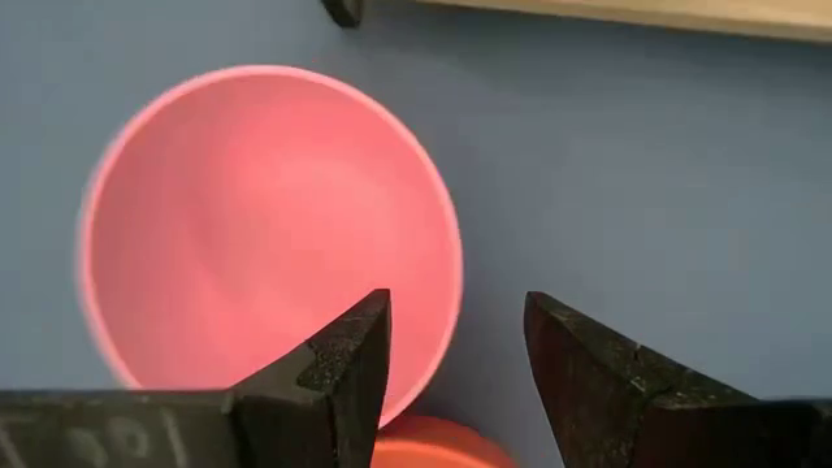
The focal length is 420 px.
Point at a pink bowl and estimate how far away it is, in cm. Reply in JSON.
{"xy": [267, 209], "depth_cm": 22.5}
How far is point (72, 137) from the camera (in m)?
0.244
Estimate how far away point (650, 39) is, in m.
0.215
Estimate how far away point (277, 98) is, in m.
0.177
